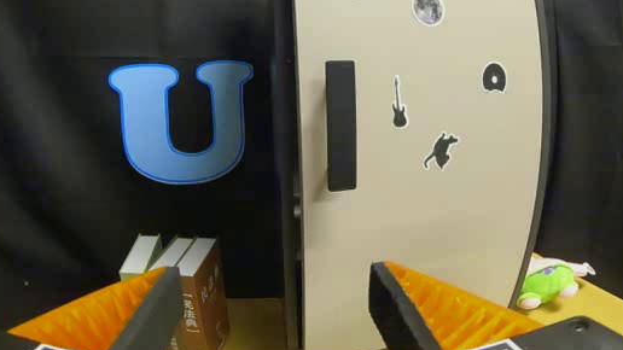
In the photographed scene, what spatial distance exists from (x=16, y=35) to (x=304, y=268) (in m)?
0.85

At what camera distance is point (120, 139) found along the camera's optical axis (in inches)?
31.67

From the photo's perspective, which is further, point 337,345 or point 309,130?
point 337,345

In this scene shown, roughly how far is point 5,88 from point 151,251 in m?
0.56

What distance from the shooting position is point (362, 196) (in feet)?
1.51

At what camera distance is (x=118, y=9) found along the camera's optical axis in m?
0.72

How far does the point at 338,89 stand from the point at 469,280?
0.39m

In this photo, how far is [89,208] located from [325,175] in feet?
2.21

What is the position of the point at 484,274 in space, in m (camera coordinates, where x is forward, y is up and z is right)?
(0.543, -0.186, 0.266)

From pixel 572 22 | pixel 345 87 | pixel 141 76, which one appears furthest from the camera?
pixel 572 22

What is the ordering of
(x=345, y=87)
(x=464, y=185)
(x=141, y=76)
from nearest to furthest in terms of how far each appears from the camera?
(x=345, y=87)
(x=464, y=185)
(x=141, y=76)

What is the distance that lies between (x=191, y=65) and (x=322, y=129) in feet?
1.71

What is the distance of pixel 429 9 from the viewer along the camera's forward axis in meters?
0.41

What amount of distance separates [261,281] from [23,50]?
0.88m

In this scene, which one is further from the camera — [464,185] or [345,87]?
[464,185]

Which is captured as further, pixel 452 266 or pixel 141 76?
pixel 141 76

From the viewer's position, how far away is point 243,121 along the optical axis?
860 millimetres

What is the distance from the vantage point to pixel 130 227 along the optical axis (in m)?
0.87

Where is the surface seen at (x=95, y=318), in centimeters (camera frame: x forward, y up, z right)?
(10.8, -5.9, -6.8)

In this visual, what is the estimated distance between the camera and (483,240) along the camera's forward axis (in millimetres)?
525

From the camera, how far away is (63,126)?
0.76 meters

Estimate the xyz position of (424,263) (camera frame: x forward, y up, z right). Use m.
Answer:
(0.511, -0.144, 0.155)

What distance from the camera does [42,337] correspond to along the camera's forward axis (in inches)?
3.48
